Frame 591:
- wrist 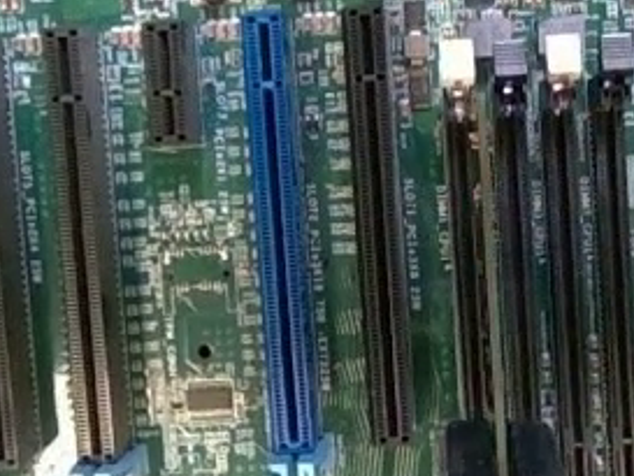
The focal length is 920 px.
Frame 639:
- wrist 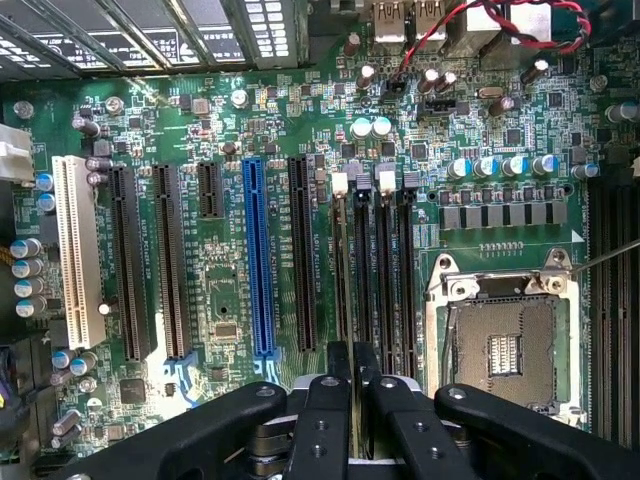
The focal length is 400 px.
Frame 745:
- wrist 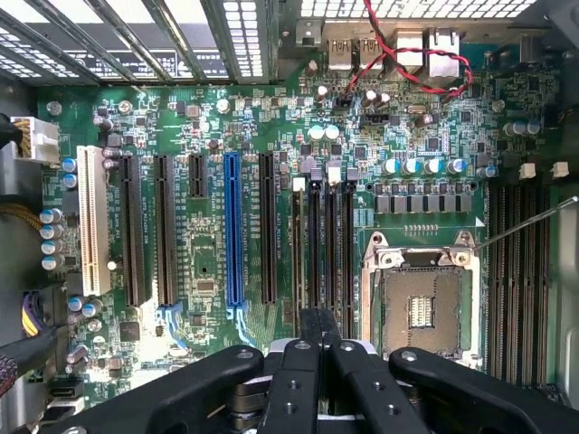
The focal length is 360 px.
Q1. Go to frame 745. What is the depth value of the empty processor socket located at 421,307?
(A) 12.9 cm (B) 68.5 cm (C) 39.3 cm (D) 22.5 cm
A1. D

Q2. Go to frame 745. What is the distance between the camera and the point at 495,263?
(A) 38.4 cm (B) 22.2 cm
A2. B

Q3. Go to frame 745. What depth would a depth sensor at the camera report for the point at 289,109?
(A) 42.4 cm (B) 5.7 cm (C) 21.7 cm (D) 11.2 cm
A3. C

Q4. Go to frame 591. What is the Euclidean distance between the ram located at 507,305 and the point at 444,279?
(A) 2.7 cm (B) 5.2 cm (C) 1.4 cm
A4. C

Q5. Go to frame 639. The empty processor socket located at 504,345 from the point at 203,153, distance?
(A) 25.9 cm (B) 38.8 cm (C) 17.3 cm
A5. C

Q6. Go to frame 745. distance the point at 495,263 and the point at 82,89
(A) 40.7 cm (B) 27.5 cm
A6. B

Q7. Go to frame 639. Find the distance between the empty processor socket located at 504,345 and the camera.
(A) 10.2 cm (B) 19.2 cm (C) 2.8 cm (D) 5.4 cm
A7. B

